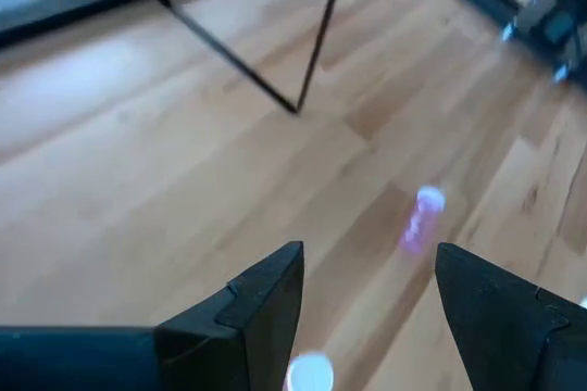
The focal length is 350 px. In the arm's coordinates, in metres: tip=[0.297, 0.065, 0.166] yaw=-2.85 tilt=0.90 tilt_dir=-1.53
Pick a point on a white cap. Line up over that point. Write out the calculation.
White cap: at (310, 370)
Going straight down, the gripper lands at: (286, 338)
Error right in the picture ≈ 0.006 m
Error up in the picture ≈ -0.025 m
Picture right, in the arm's axes = (cos(yaw), sin(yaw)) = (cos(-2.85), sin(-2.85)) = (-0.958, -0.287)
Picture up, in the arm's axes = (-sin(yaw), cos(yaw)) = (0.287, -0.958)
Move = error right · picture right + error up · picture up = 0.006 · (-0.958, -0.287) + (-0.025) · (0.287, -0.958) = (-0.013, 0.022) m
New position = tip + move = (0.297, 0.065) + (-0.013, 0.022) = (0.284, 0.087) m
Distance to move = √((-0.013)² + 0.022²) = 0.026 m
Lined up already (within 0.02 m)? 0.026 ≥ 0.02, so no
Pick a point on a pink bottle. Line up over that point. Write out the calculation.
Pink bottle: at (431, 202)
Going straight down, the gripper lands at: (286, 338)
Error right in the picture ≈ 0.128 m
Error up in the picture ≈ 0.127 m
Picture right, in the arm's axes = (cos(yaw), sin(yaw)) = (cos(-2.85), sin(-2.85)) = (-0.958, -0.287)
Picture up, in the arm's axes = (-sin(yaw), cos(yaw)) = (0.287, -0.958)
Move = error right · picture right + error up · picture up = 0.128 · (-0.958, -0.287) + 0.127 · (0.287, -0.958) = (-0.086, -0.158) m
New position = tip + move = (0.297, 0.065) + (-0.086, -0.158) = (0.211, -0.093) m
Distance to move = √((-0.086)² + (-0.158)²) = 0.180 m
Lined up already (within 0.02 m)? 0.180 ≥ 0.02, so no
